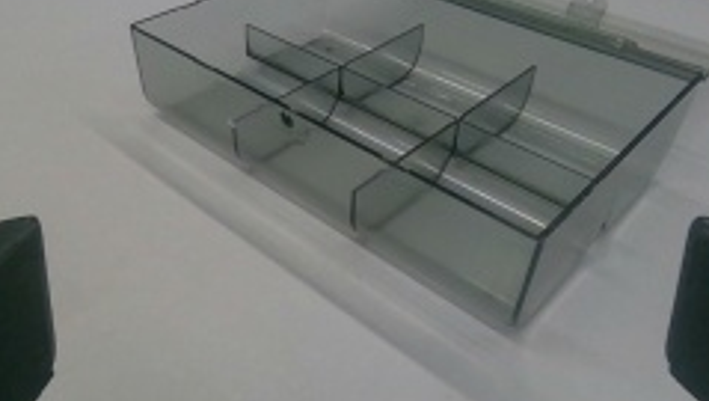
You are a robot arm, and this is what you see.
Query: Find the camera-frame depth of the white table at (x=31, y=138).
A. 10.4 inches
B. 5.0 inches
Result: A.
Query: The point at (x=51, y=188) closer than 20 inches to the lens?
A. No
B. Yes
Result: B.
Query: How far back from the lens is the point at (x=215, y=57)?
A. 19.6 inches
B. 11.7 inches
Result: B.
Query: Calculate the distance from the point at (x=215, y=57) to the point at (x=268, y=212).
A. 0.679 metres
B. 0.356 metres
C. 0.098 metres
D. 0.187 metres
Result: C.
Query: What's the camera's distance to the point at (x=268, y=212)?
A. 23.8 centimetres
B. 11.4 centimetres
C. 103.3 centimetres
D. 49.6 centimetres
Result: A.
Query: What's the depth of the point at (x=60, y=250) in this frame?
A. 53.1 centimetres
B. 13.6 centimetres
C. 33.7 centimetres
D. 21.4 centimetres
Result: D.
